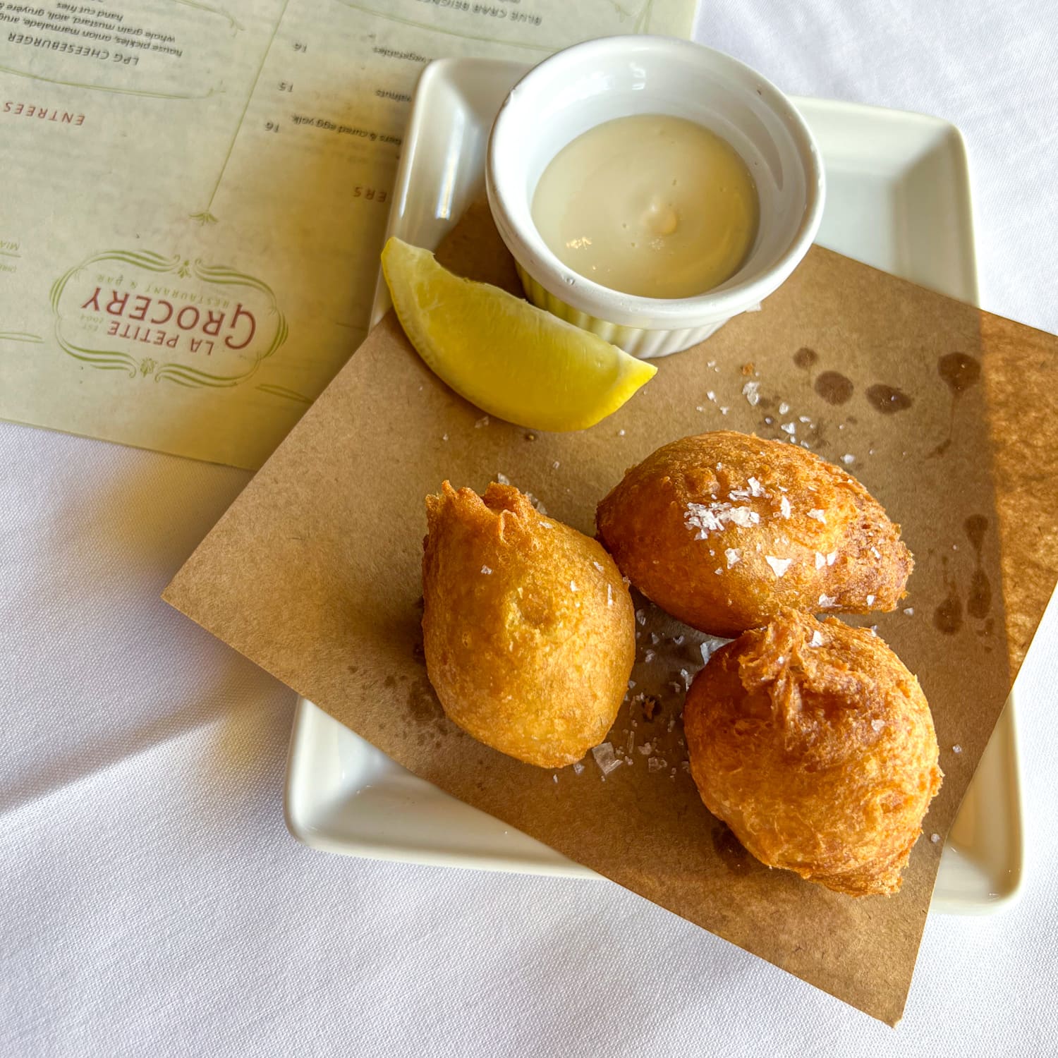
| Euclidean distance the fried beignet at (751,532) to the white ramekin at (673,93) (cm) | 11.5 |
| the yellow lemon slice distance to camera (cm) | 30.2 |
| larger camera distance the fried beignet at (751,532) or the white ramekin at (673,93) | white ramekin |
